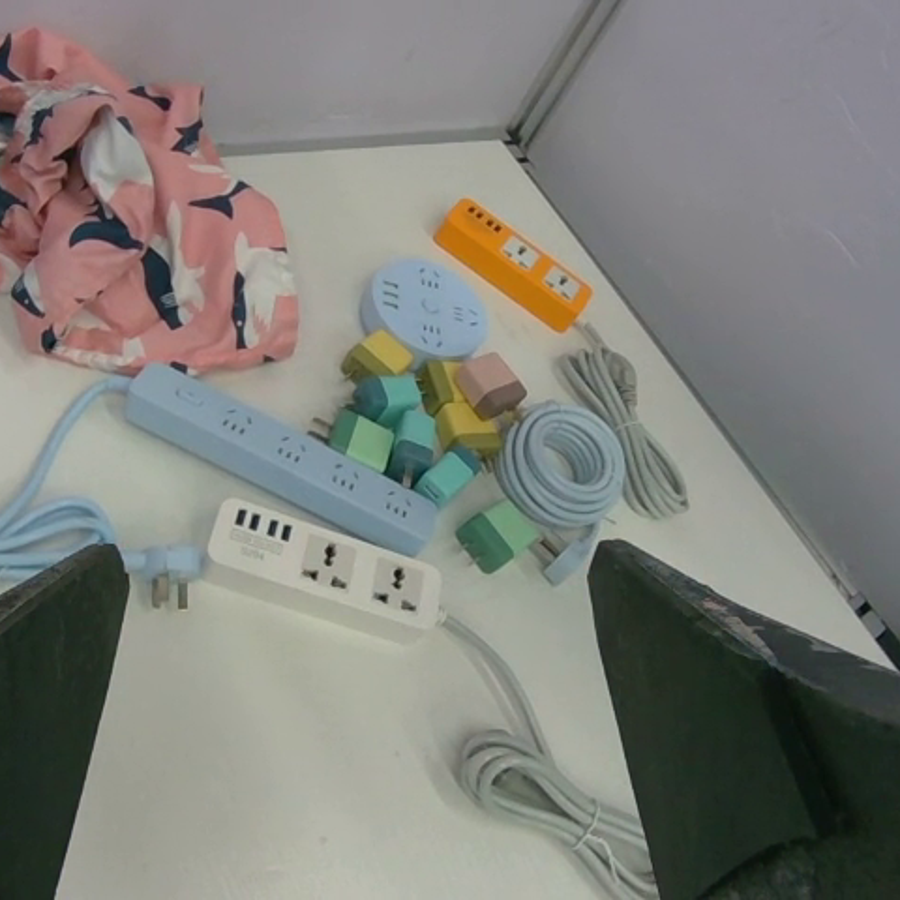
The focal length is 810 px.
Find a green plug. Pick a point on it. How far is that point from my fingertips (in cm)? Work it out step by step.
Where the fingertips would meet: pixel (356, 554), depth ≈ 14.9 cm
Green plug: pixel (495, 533), depth ≈ 59.5 cm
Forward = object depth - fingertip depth = 59.5 - 14.9 = 44.6 cm
Right of the fingertips ≈ 9.7 cm
Down from the fingertips ≈ 4.0 cm
Straight-line distance = √(forward² + right² + down²) = √(44.6² + 9.7² + 4.0²) = 45.8 cm
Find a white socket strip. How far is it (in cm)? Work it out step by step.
Position in the image: (291, 563)
Edge pixels: (210, 535), (441, 612)
Span in the image = √((441 - 210)² + (612 - 535)²) = 243 px
Real span ≈ 16.0 cm
Depth = focal length × real span / span in the image = 810 × 16.0 / 243 = 53.3 cm
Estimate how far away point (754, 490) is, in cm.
76.8
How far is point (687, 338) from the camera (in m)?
0.893
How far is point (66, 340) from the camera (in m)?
0.567
